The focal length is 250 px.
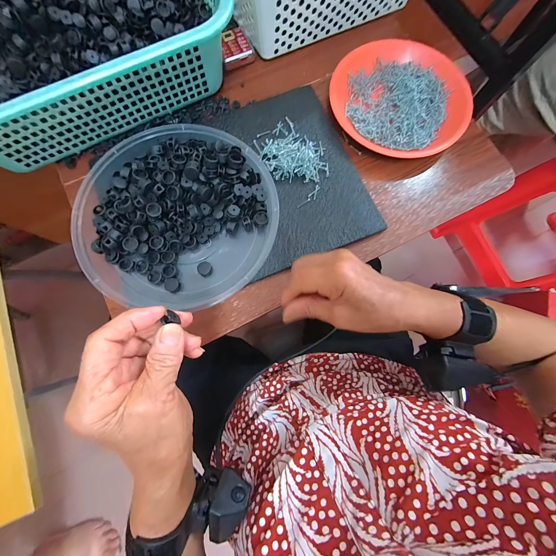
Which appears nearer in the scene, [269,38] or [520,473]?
[520,473]

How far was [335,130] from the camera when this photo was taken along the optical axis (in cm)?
35.6

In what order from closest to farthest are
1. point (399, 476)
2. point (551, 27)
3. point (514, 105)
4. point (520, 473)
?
point (520, 473) < point (399, 476) < point (551, 27) < point (514, 105)

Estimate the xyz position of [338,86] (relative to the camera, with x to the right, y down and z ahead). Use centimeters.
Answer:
(8.6, -27.5, 35.2)

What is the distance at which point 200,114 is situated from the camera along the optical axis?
0.364 m

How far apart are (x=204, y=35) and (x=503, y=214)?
1.035 metres

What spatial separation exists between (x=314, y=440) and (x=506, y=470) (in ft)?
0.437

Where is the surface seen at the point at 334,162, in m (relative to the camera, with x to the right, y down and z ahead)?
(0.079, -0.162, 0.343)

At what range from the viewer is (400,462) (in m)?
0.192

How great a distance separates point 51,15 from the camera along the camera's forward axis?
29.0 centimetres

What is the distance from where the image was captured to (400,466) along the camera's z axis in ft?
0.624

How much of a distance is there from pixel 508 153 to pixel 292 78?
0.834m

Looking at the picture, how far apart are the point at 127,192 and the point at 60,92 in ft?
0.378

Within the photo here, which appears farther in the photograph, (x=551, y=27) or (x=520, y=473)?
(x=551, y=27)

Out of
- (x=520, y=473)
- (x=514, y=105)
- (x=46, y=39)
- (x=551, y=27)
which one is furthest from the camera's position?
(x=514, y=105)

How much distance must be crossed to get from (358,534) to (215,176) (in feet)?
1.166

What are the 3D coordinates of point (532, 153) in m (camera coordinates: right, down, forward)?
(0.760, -0.372, 0.732)

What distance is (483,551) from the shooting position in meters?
0.136

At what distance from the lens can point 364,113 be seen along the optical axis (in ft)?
1.155

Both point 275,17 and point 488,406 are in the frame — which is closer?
point 275,17

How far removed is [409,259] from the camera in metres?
0.854

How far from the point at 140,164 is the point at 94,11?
0.626ft

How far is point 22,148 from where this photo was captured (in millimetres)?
302
